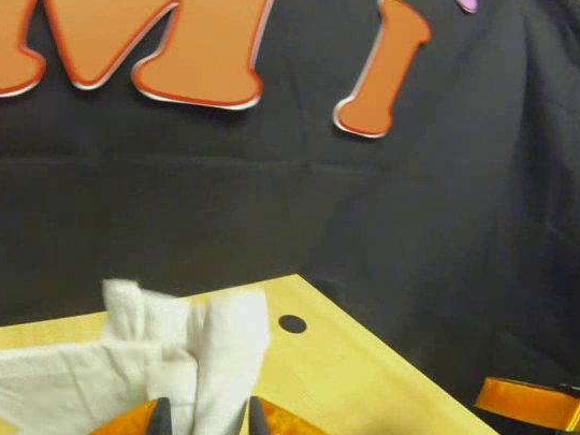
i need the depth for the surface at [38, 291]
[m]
0.401 metres

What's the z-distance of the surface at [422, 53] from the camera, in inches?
23.3 inches

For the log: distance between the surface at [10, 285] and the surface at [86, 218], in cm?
17.6 centimetres

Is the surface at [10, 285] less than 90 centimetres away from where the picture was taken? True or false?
True

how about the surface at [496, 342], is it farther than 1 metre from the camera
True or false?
False

